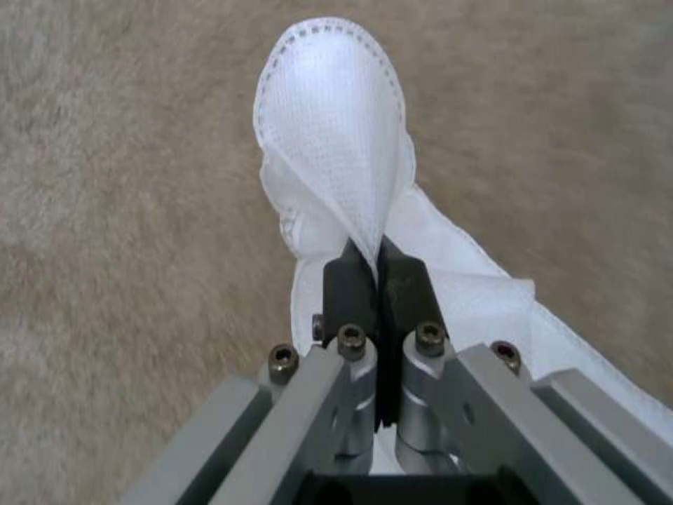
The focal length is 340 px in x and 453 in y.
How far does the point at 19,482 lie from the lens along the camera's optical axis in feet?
0.700

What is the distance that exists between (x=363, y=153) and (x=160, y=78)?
156mm

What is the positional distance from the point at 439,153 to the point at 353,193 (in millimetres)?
123

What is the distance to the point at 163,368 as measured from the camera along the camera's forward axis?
0.714 feet

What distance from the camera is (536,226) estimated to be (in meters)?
0.236

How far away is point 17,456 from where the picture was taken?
213mm

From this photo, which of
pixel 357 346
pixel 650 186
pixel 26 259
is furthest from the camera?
pixel 650 186

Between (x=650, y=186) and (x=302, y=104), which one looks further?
(x=650, y=186)

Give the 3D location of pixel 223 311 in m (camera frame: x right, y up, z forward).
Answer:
(-0.073, -0.028, 0.219)

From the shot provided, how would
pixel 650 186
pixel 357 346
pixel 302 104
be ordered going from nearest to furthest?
pixel 357 346 → pixel 302 104 → pixel 650 186

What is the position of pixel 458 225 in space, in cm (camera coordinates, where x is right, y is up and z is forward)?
(8.2, 1.4, 23.0)

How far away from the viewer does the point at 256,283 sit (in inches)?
8.66

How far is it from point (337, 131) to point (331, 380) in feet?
0.233

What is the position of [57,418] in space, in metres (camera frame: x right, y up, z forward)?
(-0.176, -0.078, 0.214)

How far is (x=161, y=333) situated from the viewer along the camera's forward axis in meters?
0.217

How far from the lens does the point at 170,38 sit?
0.210m

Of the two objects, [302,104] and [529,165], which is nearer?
[302,104]

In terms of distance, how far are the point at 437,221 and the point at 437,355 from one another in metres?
0.138

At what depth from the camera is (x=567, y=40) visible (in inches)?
9.16

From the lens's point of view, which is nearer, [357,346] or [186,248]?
[357,346]

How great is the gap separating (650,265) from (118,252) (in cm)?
36.4

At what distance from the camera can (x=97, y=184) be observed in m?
0.210

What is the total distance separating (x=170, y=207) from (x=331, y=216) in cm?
13.2
